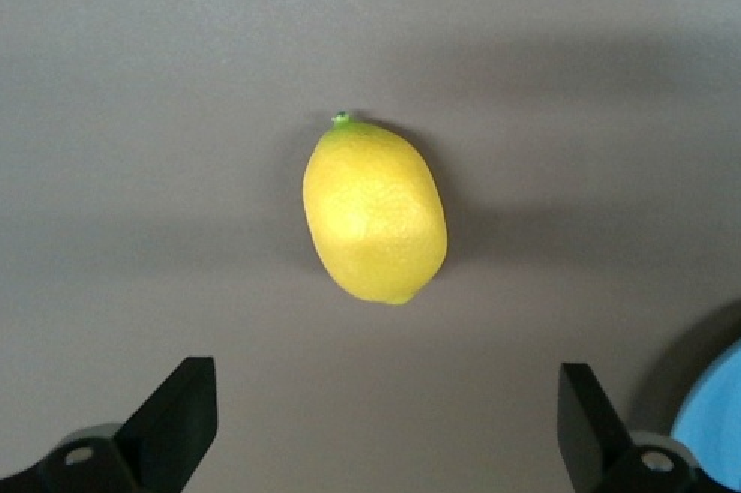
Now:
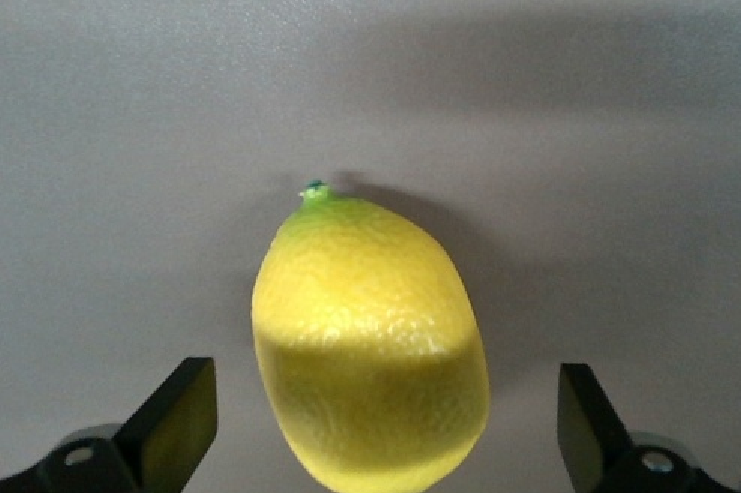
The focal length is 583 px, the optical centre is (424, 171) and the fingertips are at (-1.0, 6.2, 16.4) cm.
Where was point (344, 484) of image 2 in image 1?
[358, 288]
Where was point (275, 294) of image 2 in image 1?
[320, 173]
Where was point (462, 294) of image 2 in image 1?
[431, 181]
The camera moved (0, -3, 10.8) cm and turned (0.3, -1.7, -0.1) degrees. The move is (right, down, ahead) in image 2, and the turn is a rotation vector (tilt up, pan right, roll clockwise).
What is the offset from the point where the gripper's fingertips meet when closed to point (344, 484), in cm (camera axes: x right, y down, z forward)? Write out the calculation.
Same point in image 1: (358, 288)
Lens distortion: small
With the camera's turn undone = (358, 288) rotated by (-0.3, 1.7, 0.1) degrees = (375, 291)
Shift in y = 291 - 484 = -193 px
Pixels from centre = 291 - 171 = 120 px
Depth = (focal length * move down - pixels from centre * move ahead) / shift = (583 * (-3) - 120 * 10.8) / (-193) = (-1749 - 1296) / (-193) = -3045 / (-193) = 15.8 cm
Right of the camera = (x - centre x) * depth / focal length = (344 - 424) * 15.8 / 583 = -2.2 cm
Down from the camera = (y - centre y) * depth / focal length = (484 - 171) * 15.8 / 583 = 8.5 cm
Offset = (right, down, depth) - fingertips = (-2.2, 8.5, 15.8) - (-1.0, 6.2, 16.4) = (-1.2, 2.3, -0.6) cm
Between the fingers? no
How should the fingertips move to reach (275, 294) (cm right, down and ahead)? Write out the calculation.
Same point in image 1: (320, 173)
Lens distortion: small
With the camera's turn undone = (320, 173) rotated by (-0.3, 1.7, 0.1) degrees = (338, 176)
Shift in y = 176 - 294 = -118 px
Pixels from centre = 176 - 171 = 5 px
Depth = (focal length * move down - pixels from centre * move ahead) / shift = (583 * (-3) - 5 * 10.8) / (-118) = (-1749 - 54) / (-118) = -1803 / (-118) = 15.3 cm
Right of the camera = (x - centre x) * depth / focal length = (275 - 424) * 15.3 / 583 = -3.9 cm
Down from the camera = (y - centre y) * depth / focal length = (294 - 171) * 15.3 / 583 = 3.2 cm
Offset = (right, down, depth) - fingertips = (-3.9, 3.2, 15.3) - (-1.0, 6.2, 16.4) = (-2.9, -3.0, -1.1) cm
Between the fingers? no
